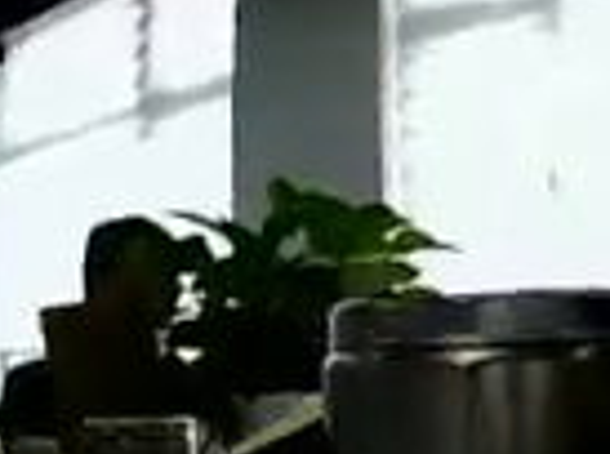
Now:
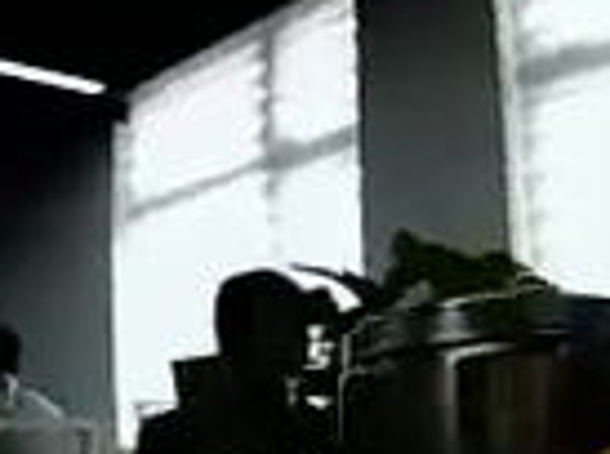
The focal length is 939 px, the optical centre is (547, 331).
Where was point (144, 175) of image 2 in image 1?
[17, 119]
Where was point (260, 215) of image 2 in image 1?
[133, 161]
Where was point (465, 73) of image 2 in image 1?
[345, 25]
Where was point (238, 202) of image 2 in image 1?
[111, 147]
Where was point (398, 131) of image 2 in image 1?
[275, 80]
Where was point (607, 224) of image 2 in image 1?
[478, 179]
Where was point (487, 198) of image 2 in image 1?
[361, 149]
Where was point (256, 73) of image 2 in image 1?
[134, 17]
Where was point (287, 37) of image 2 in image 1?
out of view
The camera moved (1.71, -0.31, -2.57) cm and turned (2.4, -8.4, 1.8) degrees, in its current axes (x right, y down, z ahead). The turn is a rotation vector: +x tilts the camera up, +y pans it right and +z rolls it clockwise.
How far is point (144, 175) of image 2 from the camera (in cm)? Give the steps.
In image 1: (17, 119)
Lens distortion: too large to triangulate
Depth ≈ 414.3 cm
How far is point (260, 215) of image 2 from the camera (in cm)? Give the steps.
In image 1: (133, 161)
Lens distortion: too large to triangulate
Depth ≈ 366.2 cm
